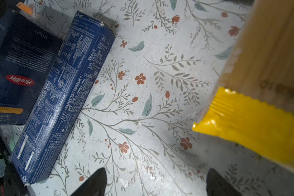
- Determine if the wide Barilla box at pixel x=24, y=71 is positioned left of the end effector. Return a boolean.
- true
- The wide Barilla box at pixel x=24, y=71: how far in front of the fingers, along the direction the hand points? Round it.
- 16 centimeters
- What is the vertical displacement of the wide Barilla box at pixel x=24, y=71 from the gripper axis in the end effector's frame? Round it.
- up: 4 centimeters
